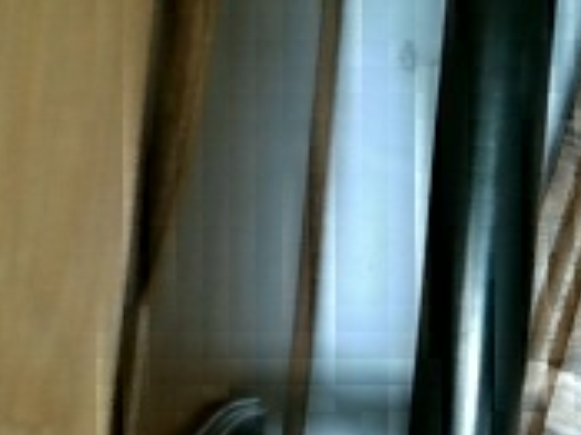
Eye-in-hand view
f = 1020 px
How far away from the viewer does the glossy black bar handle at (479, 161) sit? Answer in a sentence.
Answer: The depth of the glossy black bar handle at (479, 161) is 0.185 m.
the depth at the spot at (489, 81)? Answer in a sentence.
Answer: The distance between the lens and the spot at (489, 81) is 0.184 m.
Estimate the true distance between the spot at (144, 61) and the glossy black bar handle at (479, 161). Answer in a sentence.
Answer: The distance of the spot at (144, 61) from the glossy black bar handle at (479, 161) is about 0.065 m.
How much farther away does the spot at (360, 260) sit than the spot at (230, 194)? Answer in a sentence.
Answer: The camera's distance to the spot at (360, 260) is greater than its distance to the spot at (230, 194) by 0.071 m.
Compute the depth of the spot at (204, 58) in camera coordinates. Answer in a sentence.
Answer: The spot at (204, 58) appears at a camera distance of 0.177 m.
Depth reading at the spot at (144, 61)? Answer in a sentence.
Answer: The camera sees the spot at (144, 61) at a depth of 0.155 m.
How far away from the viewer does the spot at (127, 383) sit? Answer in a sentence.
Answer: The depth at the spot at (127, 383) is 0.163 m.
From this vantage point, how far off is the spot at (54, 4)? Answer in a sentence.
Answer: Seen from the camera, the spot at (54, 4) lies at a depth of 0.157 m.
